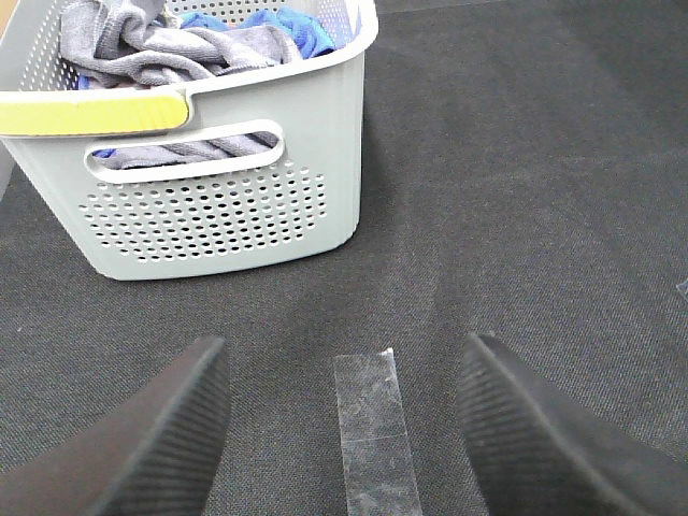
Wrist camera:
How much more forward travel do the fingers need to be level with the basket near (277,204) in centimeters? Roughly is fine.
The approach depth from the fingertips to the basket is about 27 cm.
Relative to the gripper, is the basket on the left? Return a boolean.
True
